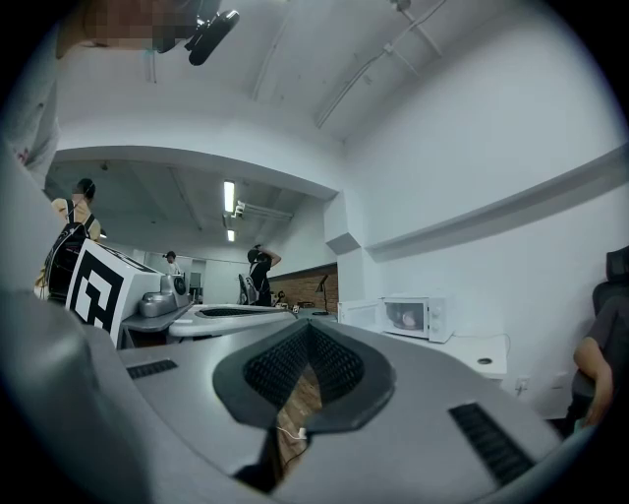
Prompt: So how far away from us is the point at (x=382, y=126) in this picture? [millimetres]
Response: 1288mm

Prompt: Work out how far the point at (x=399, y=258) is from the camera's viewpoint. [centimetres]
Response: 123.6cm

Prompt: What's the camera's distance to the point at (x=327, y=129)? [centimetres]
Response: 174.2cm

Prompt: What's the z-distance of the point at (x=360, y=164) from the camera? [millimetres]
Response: 1587mm

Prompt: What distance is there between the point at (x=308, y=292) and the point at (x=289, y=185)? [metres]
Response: 1.932m

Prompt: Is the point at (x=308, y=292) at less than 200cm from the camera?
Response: no

